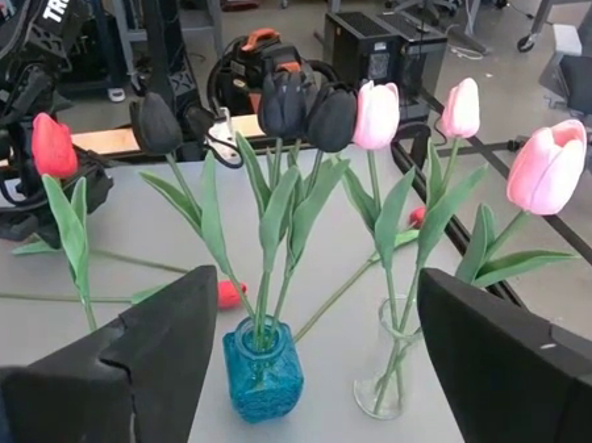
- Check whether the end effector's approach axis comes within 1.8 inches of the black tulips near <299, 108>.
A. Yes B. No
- A. Yes
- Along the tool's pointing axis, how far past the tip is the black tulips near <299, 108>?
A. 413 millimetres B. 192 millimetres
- B. 192 millimetres
